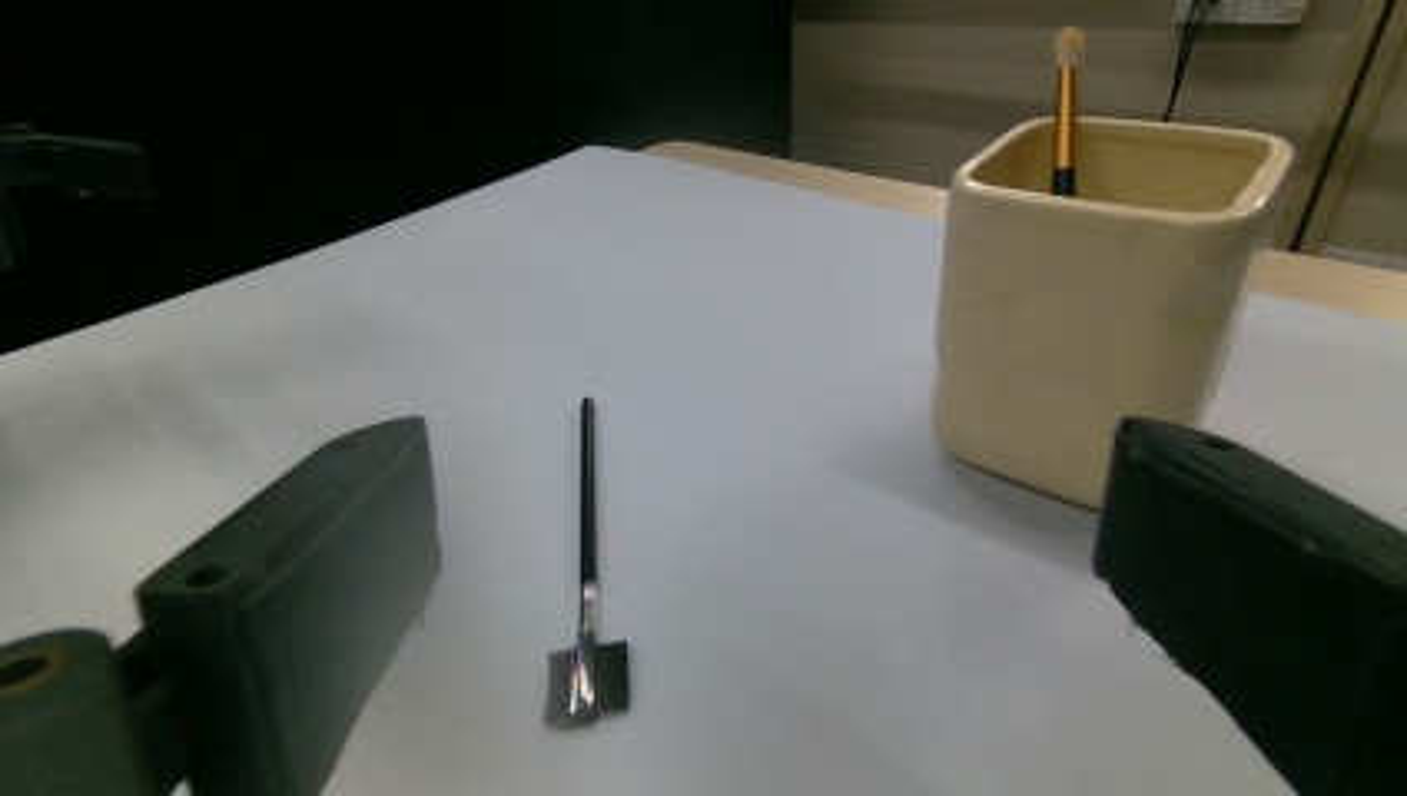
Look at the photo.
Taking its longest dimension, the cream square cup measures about 13 cm.
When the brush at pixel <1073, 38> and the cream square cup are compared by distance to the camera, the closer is the cream square cup.
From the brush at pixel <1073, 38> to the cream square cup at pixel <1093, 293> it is 11 cm.
